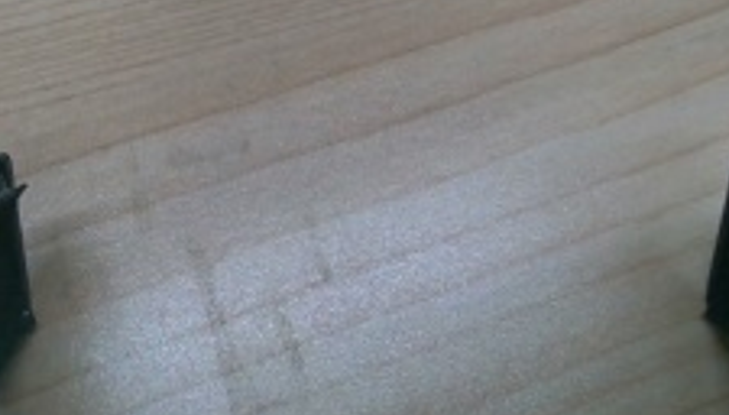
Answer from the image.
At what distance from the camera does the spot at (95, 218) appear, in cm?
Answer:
10.1 centimetres
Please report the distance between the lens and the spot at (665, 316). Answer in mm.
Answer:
104 millimetres
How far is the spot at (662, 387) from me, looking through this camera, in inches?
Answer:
4.0 inches
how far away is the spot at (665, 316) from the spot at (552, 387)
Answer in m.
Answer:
0.020 metres
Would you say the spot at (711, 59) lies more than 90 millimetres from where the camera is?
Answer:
Yes
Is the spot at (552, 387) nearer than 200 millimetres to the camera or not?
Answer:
Yes
